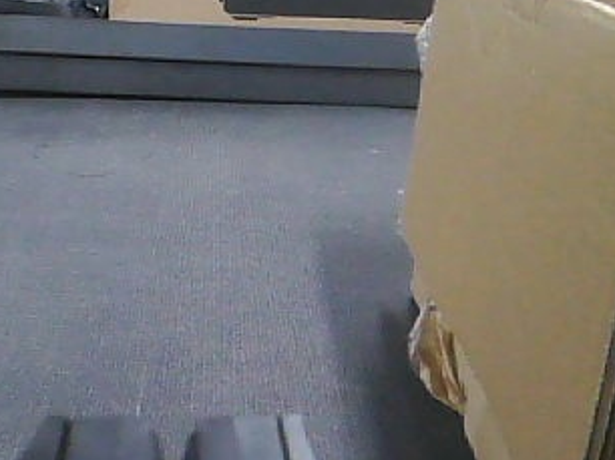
Along the camera's viewing axis, the spot at column 290, row 336 is 53 centimetres out.
Looking through the camera, the spot at column 593, row 278 is about 29 centimetres away.
Of the spot at column 601, row 304 and the spot at column 242, row 95, the shallower in depth is the spot at column 601, row 304.
Between the spot at column 127, row 330 and the spot at column 557, row 123, the one that comes first in depth is the spot at column 557, row 123.
In the real scene, the spot at column 557, row 123 and the spot at column 525, row 53 are separated by 5 centimetres, point to point.
